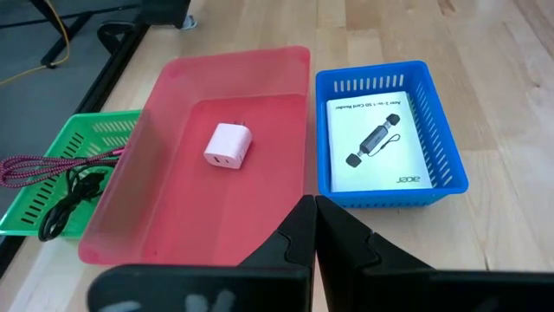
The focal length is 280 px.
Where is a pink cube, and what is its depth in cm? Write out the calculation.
Position in the image: (228, 145)
Endpoints: (219, 165), (237, 125)
Apparent size = √((237 − 219)² + (165 − 125)²) = 44 px
Physical size ≈ 5.1 cm
Depth = focal length × physical size ÷ apparent size = 280 × 5.1 ÷ 44 = 32.5 cm
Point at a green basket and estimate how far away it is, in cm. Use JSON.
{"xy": [35, 204], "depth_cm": 29.6}
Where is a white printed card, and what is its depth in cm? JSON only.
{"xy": [376, 142], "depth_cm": 27.4}
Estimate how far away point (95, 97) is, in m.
0.43
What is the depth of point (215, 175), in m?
0.33
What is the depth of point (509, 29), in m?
0.38
